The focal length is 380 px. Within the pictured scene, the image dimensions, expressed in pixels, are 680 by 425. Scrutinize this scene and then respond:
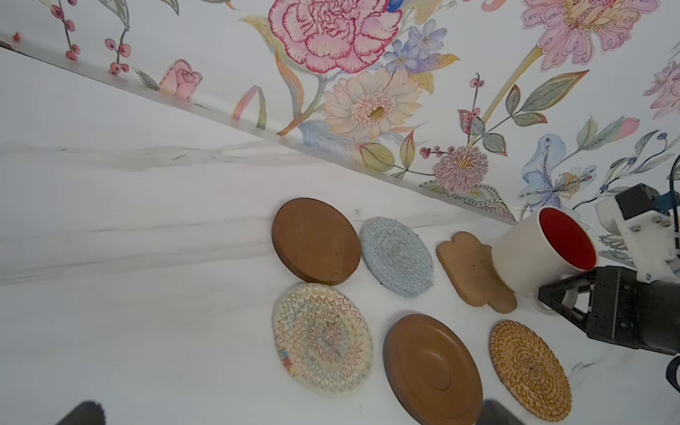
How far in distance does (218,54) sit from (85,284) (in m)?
0.31

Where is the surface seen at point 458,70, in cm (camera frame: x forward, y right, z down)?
(53.4, 15.3, -17.8)

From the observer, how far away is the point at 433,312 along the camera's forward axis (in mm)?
466

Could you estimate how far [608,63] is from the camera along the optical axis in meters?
0.55

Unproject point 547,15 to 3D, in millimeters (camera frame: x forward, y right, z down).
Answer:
(497, 245, -224)

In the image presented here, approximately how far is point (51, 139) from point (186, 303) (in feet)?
0.73

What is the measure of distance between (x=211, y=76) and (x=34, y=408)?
1.309 feet

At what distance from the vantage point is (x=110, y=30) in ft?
1.47

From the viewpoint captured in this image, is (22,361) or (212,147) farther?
(212,147)

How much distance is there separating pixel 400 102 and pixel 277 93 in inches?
6.82

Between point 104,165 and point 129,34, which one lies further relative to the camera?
point 129,34

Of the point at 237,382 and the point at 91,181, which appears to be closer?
the point at 237,382

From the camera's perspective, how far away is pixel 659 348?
37.0cm

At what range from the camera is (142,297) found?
1.027ft

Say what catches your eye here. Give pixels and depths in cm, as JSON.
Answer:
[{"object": "tan flower-shaped coaster", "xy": [472, 271], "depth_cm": 53.5}, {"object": "white mug", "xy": [529, 253], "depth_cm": 48.0}]

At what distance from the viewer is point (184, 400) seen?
284mm

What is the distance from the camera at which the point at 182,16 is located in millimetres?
446

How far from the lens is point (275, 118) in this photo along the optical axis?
550 millimetres
